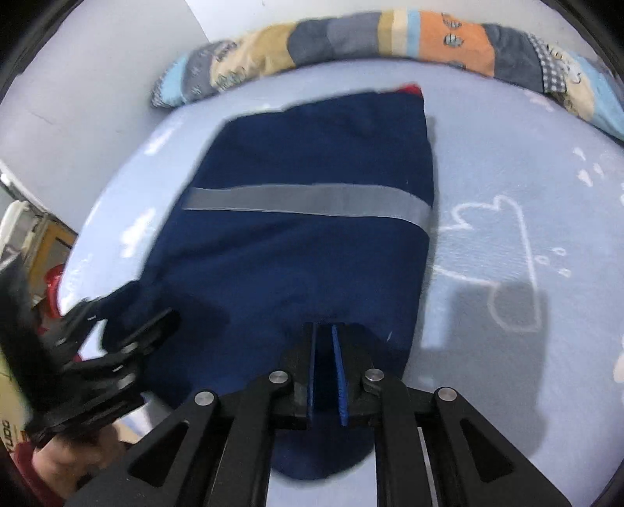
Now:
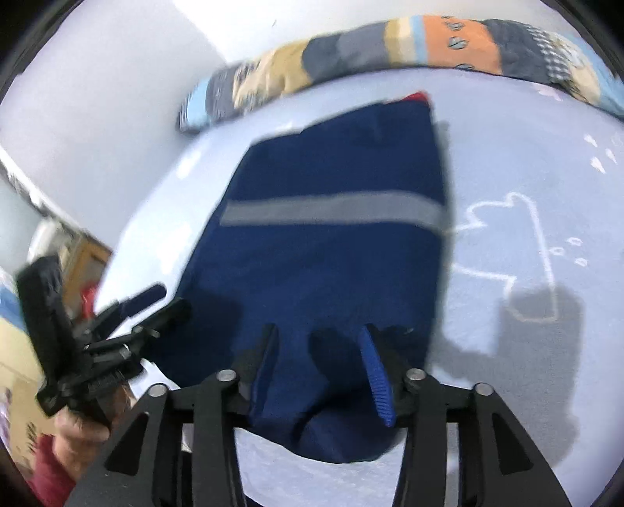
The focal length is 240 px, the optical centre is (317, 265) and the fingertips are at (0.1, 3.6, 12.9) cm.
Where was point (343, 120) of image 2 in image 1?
[327, 105]
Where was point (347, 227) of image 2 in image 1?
[327, 220]
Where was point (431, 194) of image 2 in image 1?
[421, 191]
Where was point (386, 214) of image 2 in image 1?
[369, 209]
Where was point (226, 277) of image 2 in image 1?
[194, 267]
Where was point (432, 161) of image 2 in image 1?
[422, 157]
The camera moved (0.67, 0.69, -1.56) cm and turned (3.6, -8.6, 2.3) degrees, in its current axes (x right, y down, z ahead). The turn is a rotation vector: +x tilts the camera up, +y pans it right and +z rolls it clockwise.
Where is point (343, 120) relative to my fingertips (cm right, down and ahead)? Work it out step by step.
Match in image 1: (327, 105)
Lens distortion: too large to triangulate
Depth by eye ≈ 21.8 cm
Right of the camera ≈ 2.7 cm
Down from the camera ≈ -15.3 cm
Offset = (right, down, depth) - fingertips = (2.7, -15.3, 21.8) - (0.1, 3.6, 12.9) = (2.6, -18.9, 8.9) cm
Is that point where the fingertips would close? no
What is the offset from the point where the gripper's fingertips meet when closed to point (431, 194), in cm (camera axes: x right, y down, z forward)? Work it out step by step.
Match in image 1: (421, 191)
Lens distortion: too large to triangulate
Depth by eye ≈ 16.3 cm
Right of the camera ≈ 8.8 cm
Down from the camera ≈ -5.5 cm
Offset = (right, down, depth) - fingertips = (8.8, -5.5, 16.3) - (0.1, 3.6, 12.9) = (8.7, -9.1, 3.4) cm
Is that point where the fingertips would close? no
